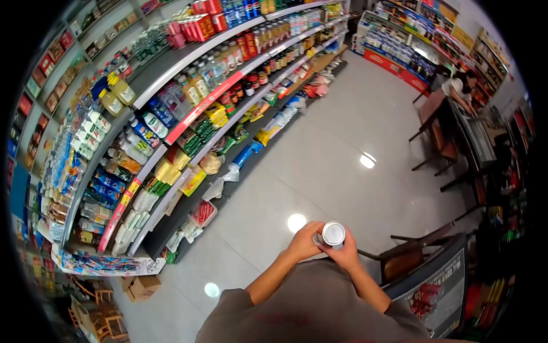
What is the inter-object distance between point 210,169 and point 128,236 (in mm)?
807

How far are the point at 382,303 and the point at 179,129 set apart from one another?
1.141 m

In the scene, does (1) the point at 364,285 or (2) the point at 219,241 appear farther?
(2) the point at 219,241

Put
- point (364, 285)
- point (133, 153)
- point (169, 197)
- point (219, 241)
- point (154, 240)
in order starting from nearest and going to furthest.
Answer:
point (364, 285) → point (133, 153) → point (169, 197) → point (154, 240) → point (219, 241)

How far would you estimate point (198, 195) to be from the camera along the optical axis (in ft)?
4.344

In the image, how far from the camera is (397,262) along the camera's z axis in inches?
32.02

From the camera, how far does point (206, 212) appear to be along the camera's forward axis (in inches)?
56.80

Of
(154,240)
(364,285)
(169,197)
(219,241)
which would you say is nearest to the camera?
(364,285)

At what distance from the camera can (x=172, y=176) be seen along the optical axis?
0.947 meters

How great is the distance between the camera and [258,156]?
5.469ft

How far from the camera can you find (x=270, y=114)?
62.09 inches

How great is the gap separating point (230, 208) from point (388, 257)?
1376mm

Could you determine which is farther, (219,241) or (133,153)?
(219,241)

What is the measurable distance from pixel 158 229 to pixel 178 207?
0.894 ft

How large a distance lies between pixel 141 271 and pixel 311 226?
5.215ft

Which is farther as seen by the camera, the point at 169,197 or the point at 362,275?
the point at 169,197

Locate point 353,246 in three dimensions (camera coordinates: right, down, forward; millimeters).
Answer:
(228, 196, 434)

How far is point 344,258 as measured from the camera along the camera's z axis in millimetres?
423

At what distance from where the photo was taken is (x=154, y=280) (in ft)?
4.219

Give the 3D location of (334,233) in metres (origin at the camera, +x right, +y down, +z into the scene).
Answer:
(0.157, 0.143, 0.412)

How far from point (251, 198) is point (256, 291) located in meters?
1.234

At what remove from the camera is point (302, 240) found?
1.563ft

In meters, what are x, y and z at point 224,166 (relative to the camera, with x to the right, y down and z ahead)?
(-0.382, -0.085, 1.330)
